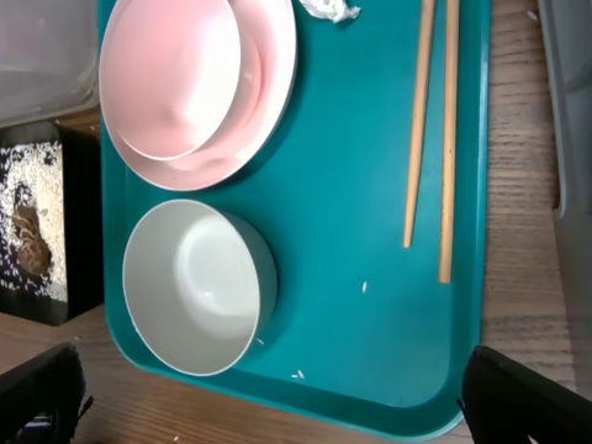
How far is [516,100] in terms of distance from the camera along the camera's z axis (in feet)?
0.728

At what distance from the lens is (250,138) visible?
0.273 meters

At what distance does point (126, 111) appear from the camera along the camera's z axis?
0.296 m

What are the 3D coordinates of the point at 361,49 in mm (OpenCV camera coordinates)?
(41, -108, 254)

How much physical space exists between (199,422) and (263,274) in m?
0.172

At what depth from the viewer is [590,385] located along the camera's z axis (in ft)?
0.650

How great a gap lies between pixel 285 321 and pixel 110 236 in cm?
18.0

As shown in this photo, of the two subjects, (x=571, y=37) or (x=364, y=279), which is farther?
(x=364, y=279)

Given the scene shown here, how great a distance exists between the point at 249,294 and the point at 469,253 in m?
0.153

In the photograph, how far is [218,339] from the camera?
299 millimetres

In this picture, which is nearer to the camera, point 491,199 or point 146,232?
point 491,199

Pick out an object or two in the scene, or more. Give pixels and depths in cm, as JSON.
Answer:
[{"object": "pinkish bowl", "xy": [170, 77], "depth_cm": 31.1}, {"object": "round plate", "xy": [269, 74], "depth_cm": 26.6}, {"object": "chopsticks", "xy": [449, 126], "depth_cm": 23.0}]

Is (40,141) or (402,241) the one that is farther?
(40,141)

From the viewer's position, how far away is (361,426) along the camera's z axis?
0.828ft

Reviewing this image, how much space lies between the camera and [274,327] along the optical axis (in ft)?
0.965

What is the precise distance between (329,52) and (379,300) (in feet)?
0.538

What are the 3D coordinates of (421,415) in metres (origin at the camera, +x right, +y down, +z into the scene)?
(0.076, 0.117, 0.247)

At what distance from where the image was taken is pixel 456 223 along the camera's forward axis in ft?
0.767
